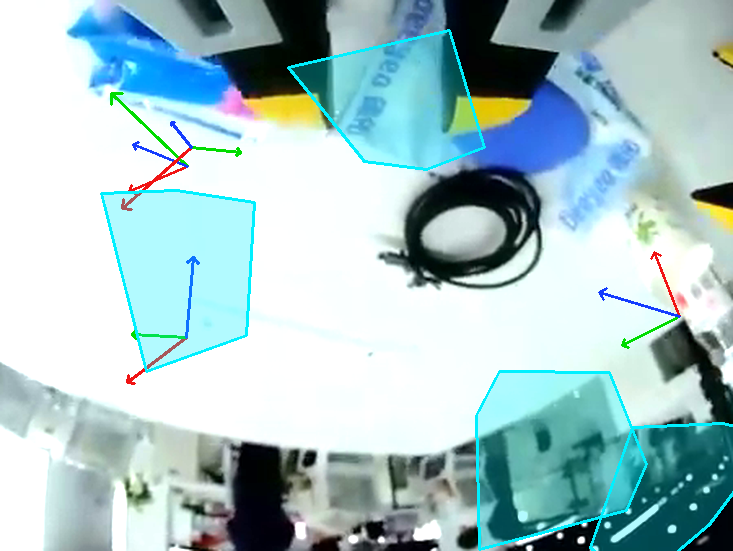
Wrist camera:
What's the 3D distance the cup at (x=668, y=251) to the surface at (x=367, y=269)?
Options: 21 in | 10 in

10 in

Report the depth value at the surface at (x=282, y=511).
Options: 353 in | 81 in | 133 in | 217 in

81 in

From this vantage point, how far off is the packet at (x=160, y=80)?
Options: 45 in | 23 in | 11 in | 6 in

6 in

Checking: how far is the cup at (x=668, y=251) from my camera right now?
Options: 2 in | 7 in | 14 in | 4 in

7 in

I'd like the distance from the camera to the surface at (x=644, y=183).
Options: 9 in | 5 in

9 in

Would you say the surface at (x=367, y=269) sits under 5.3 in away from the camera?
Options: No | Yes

No

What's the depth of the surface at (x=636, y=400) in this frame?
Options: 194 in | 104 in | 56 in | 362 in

56 in

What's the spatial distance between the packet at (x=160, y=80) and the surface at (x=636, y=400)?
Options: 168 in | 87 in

87 in

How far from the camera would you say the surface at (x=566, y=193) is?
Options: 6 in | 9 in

9 in

